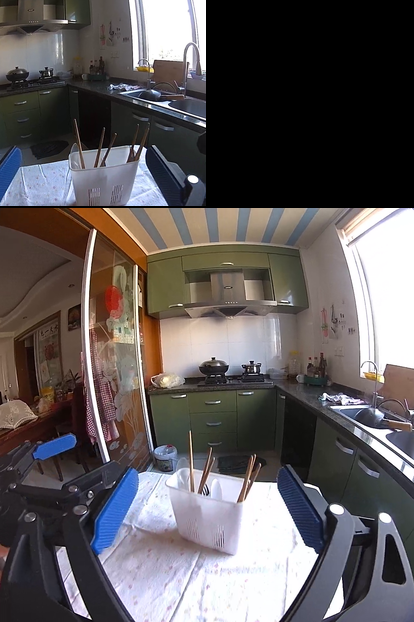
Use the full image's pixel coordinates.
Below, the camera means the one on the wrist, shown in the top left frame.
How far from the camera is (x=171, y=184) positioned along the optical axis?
0.074 meters

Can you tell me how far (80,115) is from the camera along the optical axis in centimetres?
173.6

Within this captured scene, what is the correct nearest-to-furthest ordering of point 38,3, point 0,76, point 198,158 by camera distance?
1. point 198,158
2. point 38,3
3. point 0,76

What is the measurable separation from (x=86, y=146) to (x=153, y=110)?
1181 millimetres

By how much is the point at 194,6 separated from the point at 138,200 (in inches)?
60.35

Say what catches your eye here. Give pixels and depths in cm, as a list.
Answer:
- caddy (104, 180): 28.2 cm
- dark mat (49, 147): 184.5 cm
- green cabinets (22, 114): 163.9 cm

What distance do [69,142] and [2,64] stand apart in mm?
1500

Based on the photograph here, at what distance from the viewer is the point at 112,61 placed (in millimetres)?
1958

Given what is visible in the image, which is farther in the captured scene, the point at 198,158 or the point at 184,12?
the point at 184,12

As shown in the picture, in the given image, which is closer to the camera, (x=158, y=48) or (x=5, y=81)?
(x=158, y=48)

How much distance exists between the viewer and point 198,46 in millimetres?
1100

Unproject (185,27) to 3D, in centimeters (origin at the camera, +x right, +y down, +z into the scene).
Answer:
(80.4, -70.5, 115.0)

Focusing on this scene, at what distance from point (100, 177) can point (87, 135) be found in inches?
56.06

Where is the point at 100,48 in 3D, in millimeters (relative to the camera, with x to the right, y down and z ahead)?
(-27, -784, 2100)

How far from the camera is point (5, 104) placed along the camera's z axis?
1.491 metres

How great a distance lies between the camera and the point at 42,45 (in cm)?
209.9

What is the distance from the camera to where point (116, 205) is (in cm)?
32.6

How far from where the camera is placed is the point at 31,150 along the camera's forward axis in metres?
1.741
